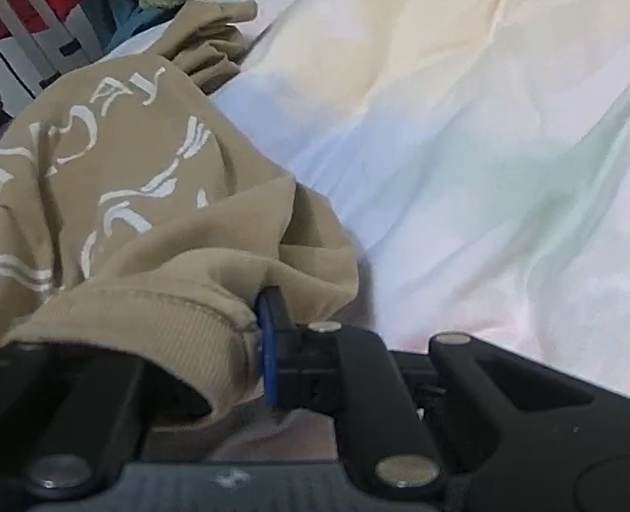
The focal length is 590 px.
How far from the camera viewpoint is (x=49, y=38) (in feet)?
3.996

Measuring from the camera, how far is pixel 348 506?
58 millimetres

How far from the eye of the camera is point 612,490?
2.19 inches

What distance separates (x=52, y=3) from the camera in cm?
117.9

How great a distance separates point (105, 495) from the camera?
5.6cm

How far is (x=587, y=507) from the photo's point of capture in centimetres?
5.4

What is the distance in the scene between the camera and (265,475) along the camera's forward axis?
0.204 ft

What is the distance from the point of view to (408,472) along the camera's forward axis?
0.204ft
